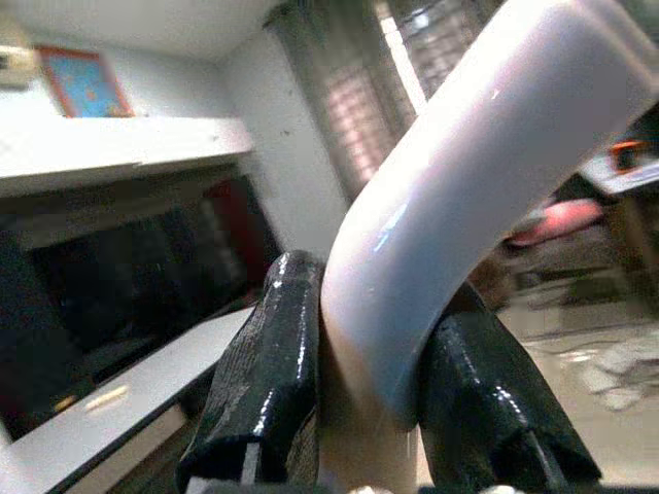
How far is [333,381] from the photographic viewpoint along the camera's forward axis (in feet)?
0.232

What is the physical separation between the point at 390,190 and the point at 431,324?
0.022 meters

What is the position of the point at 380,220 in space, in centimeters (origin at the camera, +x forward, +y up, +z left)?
(6.5, 0.3, -0.8)

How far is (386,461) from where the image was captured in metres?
0.074

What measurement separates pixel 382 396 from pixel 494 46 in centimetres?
5.7

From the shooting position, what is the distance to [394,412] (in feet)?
0.230

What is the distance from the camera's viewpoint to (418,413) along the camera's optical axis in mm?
71

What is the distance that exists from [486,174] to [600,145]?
0.020m

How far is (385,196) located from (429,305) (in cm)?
1.8

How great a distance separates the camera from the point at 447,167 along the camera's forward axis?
6.1 cm

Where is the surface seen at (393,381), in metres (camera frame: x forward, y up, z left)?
(0.068, -0.022, -0.010)

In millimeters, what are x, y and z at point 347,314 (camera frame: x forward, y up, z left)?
(68, -12, -3)

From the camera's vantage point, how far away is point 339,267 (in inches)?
2.74

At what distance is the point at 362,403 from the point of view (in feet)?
0.228

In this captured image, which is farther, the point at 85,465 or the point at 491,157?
the point at 85,465

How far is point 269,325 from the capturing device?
63 mm

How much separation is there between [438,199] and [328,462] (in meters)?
0.050

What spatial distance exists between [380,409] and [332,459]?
0.048 ft

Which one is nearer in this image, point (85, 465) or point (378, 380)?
point (378, 380)

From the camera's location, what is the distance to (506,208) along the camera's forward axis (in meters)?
0.062
